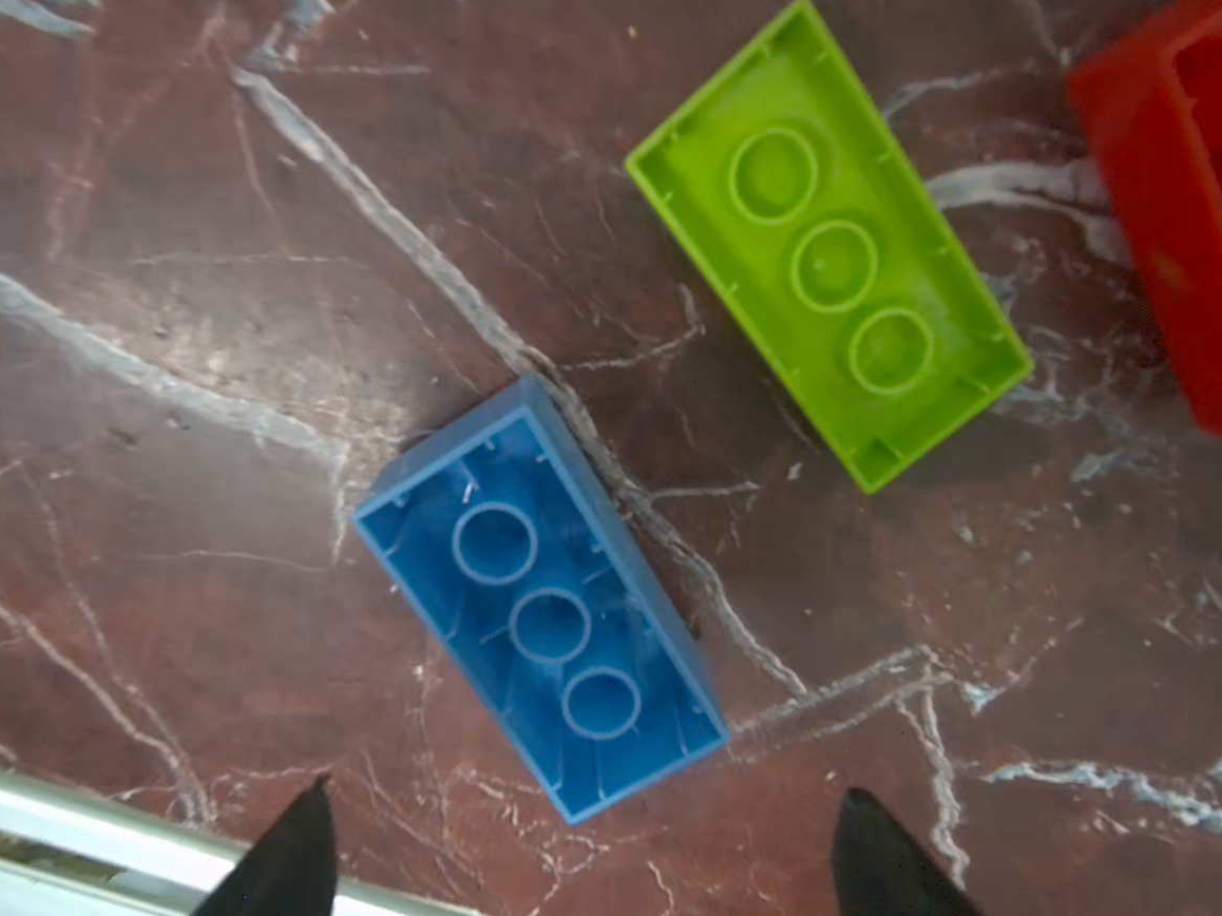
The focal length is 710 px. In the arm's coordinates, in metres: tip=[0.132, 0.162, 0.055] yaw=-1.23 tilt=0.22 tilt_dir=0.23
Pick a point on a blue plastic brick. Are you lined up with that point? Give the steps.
Blue plastic brick: pixel (488, 520)
Where the gripper would land: (581, 701)
Error right in the image ≈ -0.015 m
Error up in the image ≈ 0.030 m
Image right, in the arm's axes = (cos(yaw), sin(yaw)) = (cos(-1.23), sin(-1.23)) = (0.334, -0.942)
Image up, in the arm's axes = (-sin(yaw), cos(yaw)) = (0.942, 0.334)
Move = error right × image right + error up × image up = -0.015 × (0.334, -0.942) + 0.030 × (0.942, 0.334) = (0.023, 0.024) m
New position = tip + move = (0.132, 0.162) + (0.023, 0.024) = (0.155, 0.186) m
Length of the move = √(0.023² + 0.024²) = 0.033 m
Lined up (within 0.02 m)? 0.033 ≥ 0.02, so no
